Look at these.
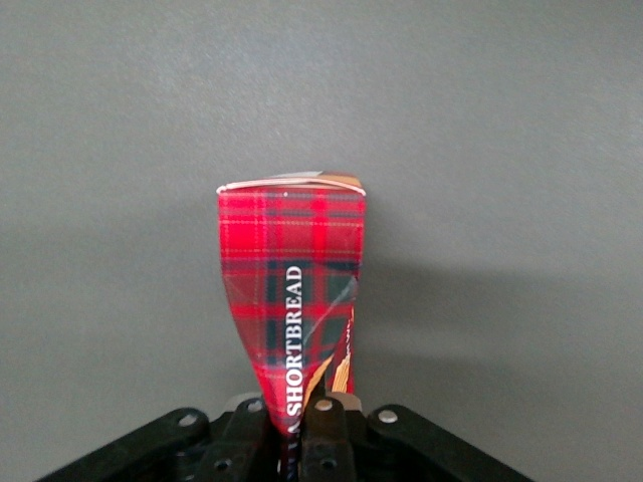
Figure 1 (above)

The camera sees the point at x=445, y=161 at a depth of 0.213 meters.
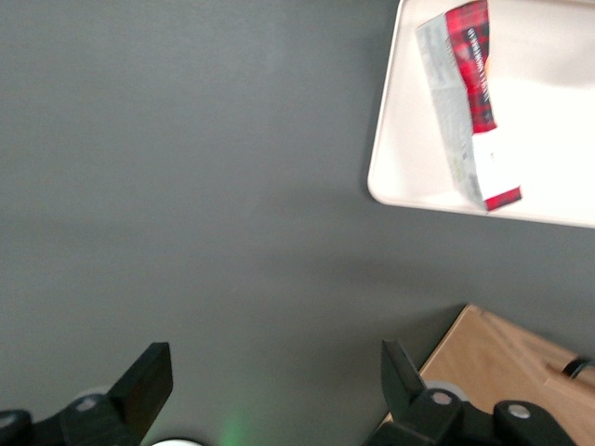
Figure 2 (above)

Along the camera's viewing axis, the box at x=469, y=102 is 0.357 meters out.
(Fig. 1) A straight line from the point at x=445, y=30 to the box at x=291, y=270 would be 0.167 meters long.
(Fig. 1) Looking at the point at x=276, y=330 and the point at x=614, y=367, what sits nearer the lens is the point at x=276, y=330.
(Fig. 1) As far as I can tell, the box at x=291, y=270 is 0.114 meters from the camera.
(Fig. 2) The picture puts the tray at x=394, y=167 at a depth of 0.481 meters.
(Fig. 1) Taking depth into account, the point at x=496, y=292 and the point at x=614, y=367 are 0.084 meters apart.
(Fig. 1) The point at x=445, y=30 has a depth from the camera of 0.204 meters.
